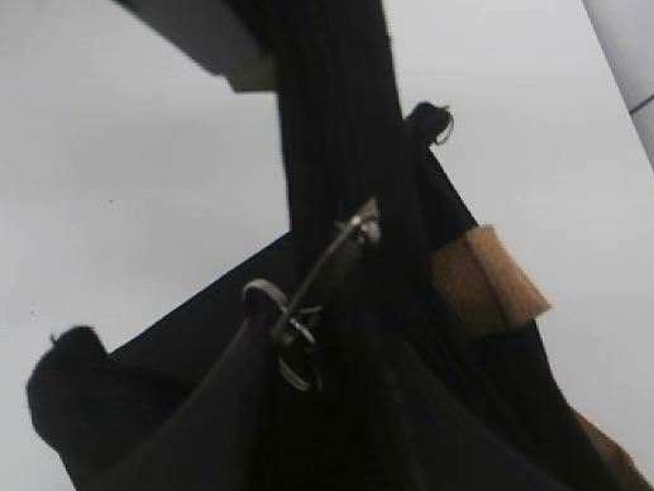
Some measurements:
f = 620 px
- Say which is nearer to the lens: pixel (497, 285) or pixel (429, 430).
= pixel (429, 430)
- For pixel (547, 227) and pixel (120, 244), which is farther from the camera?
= pixel (547, 227)
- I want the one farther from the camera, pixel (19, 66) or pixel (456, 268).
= pixel (19, 66)
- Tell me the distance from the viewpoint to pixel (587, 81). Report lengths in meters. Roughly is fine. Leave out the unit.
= 0.39
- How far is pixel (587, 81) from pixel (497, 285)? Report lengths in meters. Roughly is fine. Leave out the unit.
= 0.29
